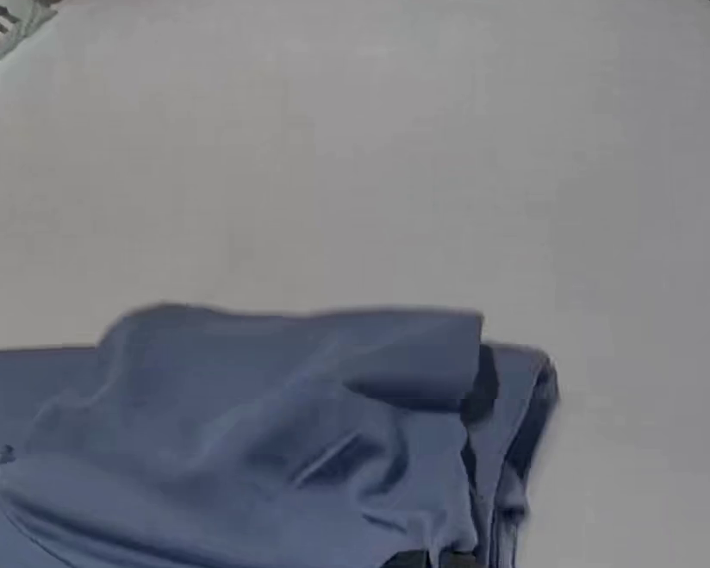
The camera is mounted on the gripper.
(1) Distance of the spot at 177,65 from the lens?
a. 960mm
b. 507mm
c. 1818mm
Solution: b.
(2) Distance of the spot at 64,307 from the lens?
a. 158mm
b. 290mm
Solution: b.
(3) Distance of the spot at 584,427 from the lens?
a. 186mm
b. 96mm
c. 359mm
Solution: a.
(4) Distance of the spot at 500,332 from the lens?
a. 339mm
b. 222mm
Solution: b.
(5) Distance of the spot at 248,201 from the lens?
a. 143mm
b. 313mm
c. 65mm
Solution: b.
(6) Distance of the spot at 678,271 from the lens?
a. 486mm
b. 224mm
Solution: b.
